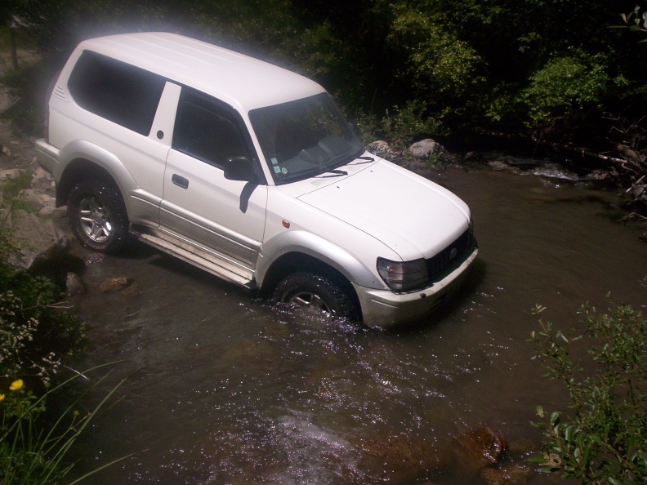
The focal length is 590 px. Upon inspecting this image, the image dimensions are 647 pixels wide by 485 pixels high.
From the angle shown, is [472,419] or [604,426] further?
[472,419]

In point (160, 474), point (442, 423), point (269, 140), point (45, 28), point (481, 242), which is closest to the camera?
point (160, 474)

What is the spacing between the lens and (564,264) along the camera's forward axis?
6809 mm

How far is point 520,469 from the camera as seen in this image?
3949 millimetres

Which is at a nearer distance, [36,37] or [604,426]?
[604,426]

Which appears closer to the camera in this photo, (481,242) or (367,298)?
(367,298)

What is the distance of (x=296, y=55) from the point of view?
980cm

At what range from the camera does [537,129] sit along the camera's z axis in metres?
10.1

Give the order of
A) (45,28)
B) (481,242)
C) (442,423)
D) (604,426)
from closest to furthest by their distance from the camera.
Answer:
(604,426) < (442,423) < (481,242) < (45,28)

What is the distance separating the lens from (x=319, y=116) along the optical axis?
578 cm

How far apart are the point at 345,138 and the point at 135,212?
87.1 inches

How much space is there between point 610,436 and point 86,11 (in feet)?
29.2

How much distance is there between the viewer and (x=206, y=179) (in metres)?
5.22

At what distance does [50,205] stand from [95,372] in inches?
124

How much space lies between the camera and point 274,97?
17.9 ft

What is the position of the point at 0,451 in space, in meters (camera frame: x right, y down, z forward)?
(-1.62, 1.04, 2.95)

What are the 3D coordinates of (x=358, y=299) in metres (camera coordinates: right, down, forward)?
(0.28, 0.46, 4.78)

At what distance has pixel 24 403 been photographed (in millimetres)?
3406

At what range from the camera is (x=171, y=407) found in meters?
4.27

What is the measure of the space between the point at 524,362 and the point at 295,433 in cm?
217

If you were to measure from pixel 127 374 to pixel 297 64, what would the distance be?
21.9 ft

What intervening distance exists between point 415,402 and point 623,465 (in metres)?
2.39

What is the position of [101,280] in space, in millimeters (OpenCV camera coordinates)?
(-2214, 379, 5884)
